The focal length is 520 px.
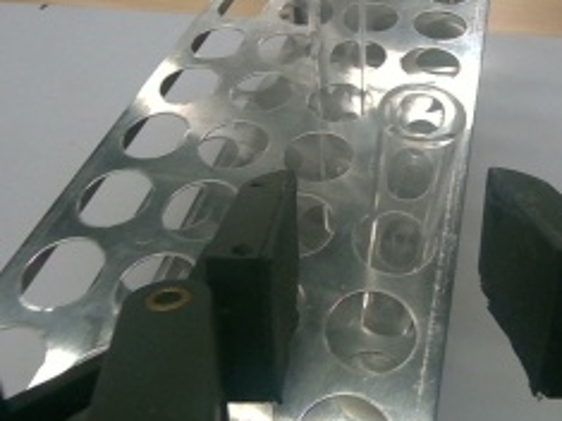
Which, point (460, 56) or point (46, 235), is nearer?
point (46, 235)

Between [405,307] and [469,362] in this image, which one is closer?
[405,307]

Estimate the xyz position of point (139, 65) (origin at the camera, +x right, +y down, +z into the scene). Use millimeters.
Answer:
(-77, -81, 305)

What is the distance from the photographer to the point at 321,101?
14.9 cm

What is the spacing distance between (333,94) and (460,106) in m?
0.036

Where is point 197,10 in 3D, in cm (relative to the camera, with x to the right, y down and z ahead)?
(-5.7, -14.0, 37.8)

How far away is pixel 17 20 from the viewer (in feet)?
1.151

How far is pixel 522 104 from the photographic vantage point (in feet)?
0.825

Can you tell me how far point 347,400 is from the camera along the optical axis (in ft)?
0.278

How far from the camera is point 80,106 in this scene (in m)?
0.287

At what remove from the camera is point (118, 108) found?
0.282m

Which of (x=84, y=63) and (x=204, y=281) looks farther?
(x=84, y=63)

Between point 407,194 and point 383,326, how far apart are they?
3.3cm

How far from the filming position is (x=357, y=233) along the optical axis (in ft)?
0.346

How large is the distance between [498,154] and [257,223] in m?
0.184

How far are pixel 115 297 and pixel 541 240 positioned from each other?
0.291 feet

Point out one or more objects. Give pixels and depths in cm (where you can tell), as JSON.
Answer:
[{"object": "metal rack", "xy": [206, 147], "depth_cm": 14.8}, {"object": "clear glass test tube", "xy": [410, 187]}]

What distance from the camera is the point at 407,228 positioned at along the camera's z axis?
0.104m
